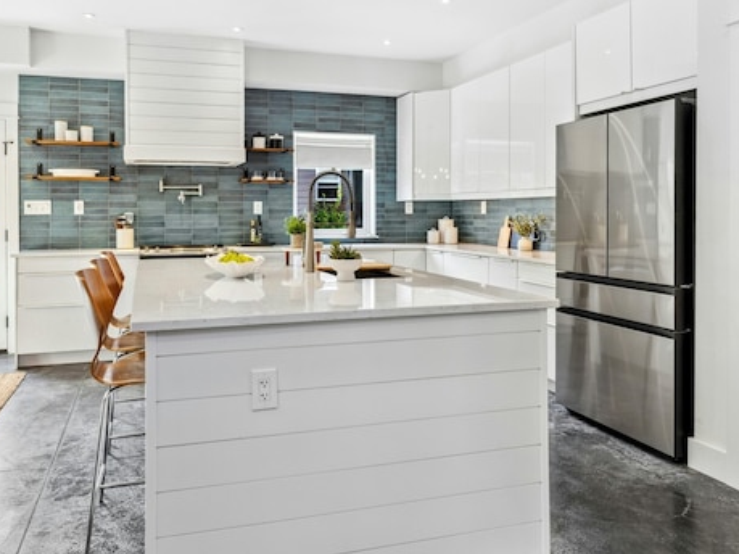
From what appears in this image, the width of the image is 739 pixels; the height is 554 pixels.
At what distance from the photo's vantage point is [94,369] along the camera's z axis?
2.43 meters

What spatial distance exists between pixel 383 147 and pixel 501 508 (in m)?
4.76

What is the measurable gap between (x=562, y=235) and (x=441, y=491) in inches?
85.6

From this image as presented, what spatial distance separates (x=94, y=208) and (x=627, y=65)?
14.4ft

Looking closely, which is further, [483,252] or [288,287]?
[483,252]

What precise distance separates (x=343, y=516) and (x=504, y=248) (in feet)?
12.4

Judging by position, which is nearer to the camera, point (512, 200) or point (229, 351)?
point (229, 351)

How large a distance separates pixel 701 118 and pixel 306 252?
1945 mm

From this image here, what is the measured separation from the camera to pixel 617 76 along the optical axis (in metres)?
3.73

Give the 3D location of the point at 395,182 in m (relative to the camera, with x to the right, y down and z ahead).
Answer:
(0.26, -0.95, 6.52)

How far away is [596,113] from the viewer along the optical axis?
3.99 metres

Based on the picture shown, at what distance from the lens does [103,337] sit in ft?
7.82

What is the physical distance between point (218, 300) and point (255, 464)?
1.83 feet

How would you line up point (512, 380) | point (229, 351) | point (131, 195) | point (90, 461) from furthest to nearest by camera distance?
point (131, 195), point (90, 461), point (512, 380), point (229, 351)

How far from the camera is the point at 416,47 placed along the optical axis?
18.8 ft

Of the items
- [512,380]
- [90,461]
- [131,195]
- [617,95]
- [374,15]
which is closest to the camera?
[512,380]

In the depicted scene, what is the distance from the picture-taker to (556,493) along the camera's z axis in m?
2.83

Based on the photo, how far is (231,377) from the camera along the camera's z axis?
1885mm

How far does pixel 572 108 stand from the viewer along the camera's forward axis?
171 inches

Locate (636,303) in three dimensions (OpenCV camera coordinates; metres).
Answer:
(1.37, 0.14, 3.36)

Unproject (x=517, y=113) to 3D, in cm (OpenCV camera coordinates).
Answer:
(112, -124, 493)

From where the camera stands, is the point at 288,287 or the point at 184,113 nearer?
the point at 288,287

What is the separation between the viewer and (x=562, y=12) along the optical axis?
4671mm
